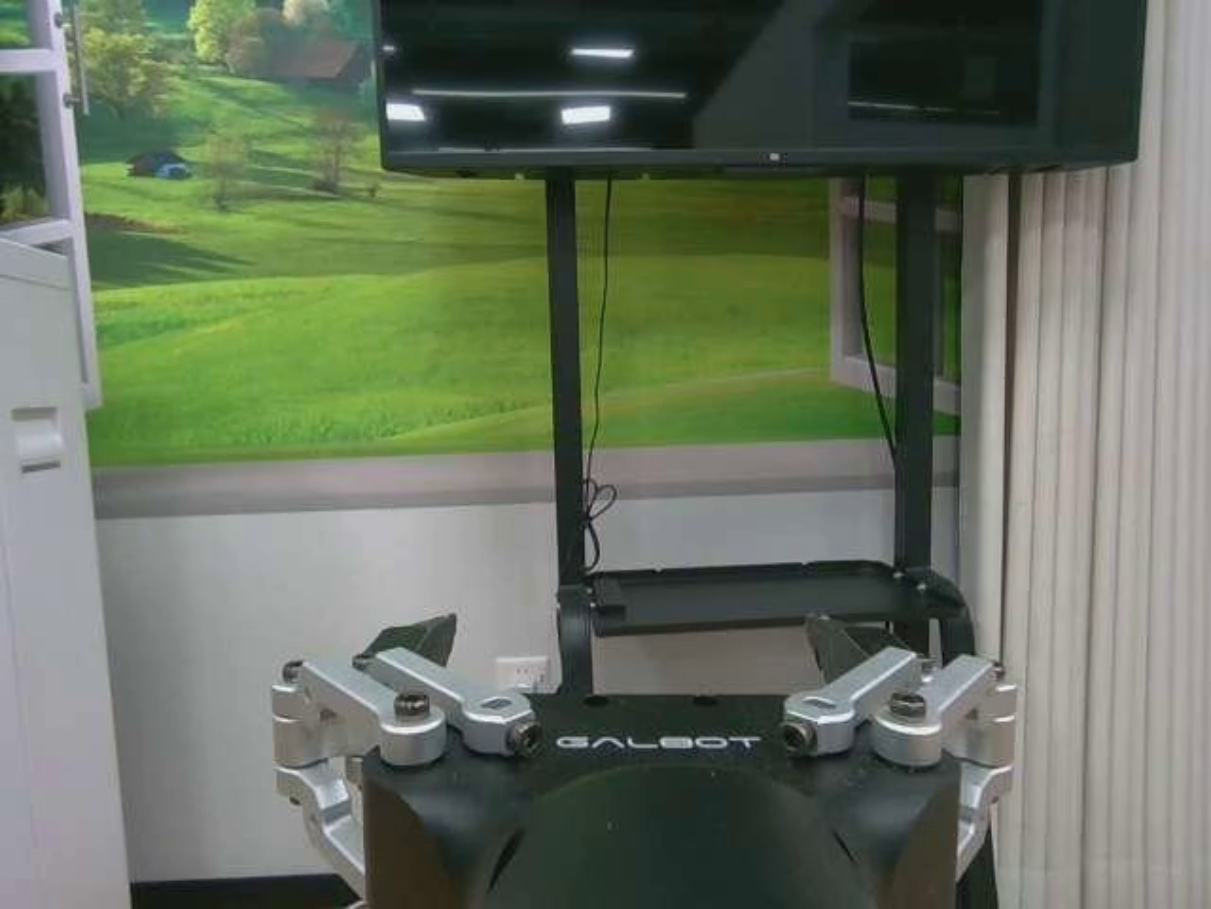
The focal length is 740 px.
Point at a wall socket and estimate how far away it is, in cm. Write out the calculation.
Position in the image: (519, 673)
Opposite edges: (496, 674), (547, 674)
Size in pixels = 547 - 496 = 51 px
Physical size ≈ 8.4 cm
Depth = focal length · physical size / size in pixels = 740 · 8.4 / 51 = 121.9 cm
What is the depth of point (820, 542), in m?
1.223
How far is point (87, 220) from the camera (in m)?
1.133
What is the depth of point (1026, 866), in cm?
112.4
